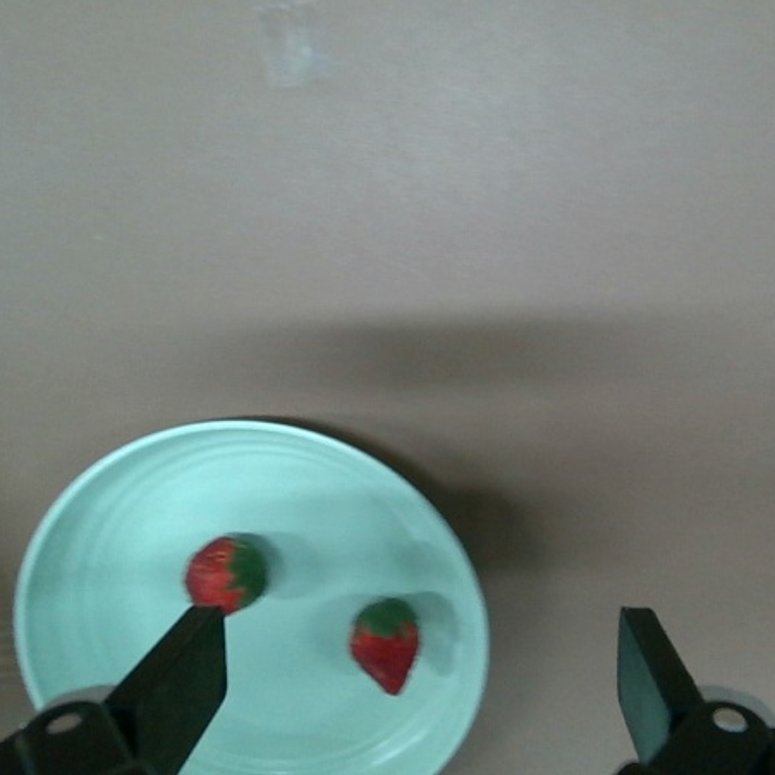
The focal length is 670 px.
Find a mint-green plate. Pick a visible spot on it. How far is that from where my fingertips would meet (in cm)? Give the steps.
Where the fingertips would meet: pixel (424, 621), depth ~ 16.4 cm
Mint-green plate: pixel (354, 538), depth ~ 29.2 cm
Forward = object depth - fingertip depth = 29.2 - 16.4 = 12.8 cm
Right of the fingertips ~ -3.8 cm
Down from the fingertips ~ 1.2 cm
Total distance = sqrt(forward**2 + right**2 + down**2) = sqrt(12.8**2 + (-3.8)**2 + 1.2**2) = 13.4 cm
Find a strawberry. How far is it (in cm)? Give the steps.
Position in the image: (385, 628)
Edges: (363, 668), (415, 616)
Apparent span = sqrt((415 - 363)**2 + (668 - 616)**2) = 74 px
Actual span ~ 3.0 cm
Depth = focal length * actual span / apparent span = 670 * 3.0 / 74 = 27.2 cm
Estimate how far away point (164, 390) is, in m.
0.285
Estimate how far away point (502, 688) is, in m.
0.313
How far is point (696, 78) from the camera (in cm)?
25.8
